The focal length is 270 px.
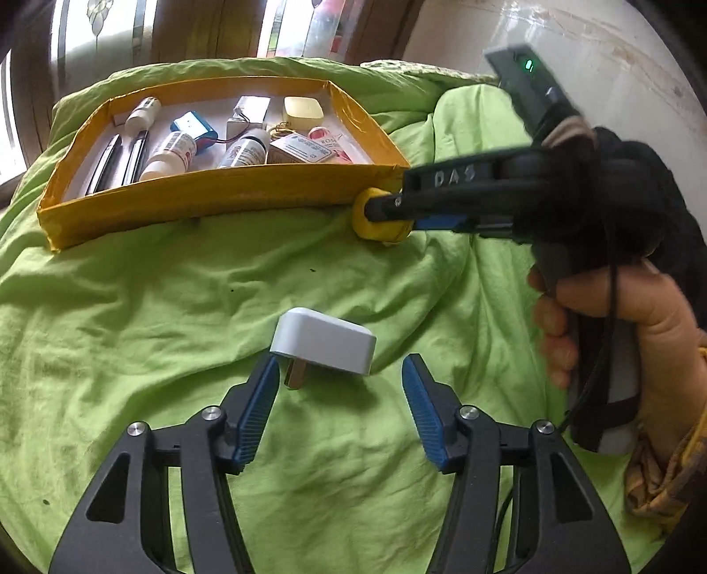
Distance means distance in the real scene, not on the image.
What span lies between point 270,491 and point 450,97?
0.518 metres

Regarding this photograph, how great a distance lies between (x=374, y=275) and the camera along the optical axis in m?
0.195

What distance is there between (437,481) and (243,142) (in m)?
0.264

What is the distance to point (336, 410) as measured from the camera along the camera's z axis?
0.126 m

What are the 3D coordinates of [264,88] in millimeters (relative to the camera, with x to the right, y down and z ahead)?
(-102, -270, 282)

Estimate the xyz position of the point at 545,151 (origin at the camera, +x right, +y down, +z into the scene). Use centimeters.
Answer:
(7.4, -5.0, 6.8)

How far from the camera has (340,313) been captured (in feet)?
0.563

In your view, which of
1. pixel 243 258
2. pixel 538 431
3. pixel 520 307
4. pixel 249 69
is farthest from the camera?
pixel 249 69

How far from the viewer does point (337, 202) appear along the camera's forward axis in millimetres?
215

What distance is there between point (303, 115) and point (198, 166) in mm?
138

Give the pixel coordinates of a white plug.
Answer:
(324, 346)

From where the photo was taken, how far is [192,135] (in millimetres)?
198

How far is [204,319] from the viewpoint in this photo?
145 millimetres

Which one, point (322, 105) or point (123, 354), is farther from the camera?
point (322, 105)

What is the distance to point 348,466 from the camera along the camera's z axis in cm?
10.9

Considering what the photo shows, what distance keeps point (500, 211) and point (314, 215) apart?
0.145 m

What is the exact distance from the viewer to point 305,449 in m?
0.108

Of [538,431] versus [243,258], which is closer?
[538,431]
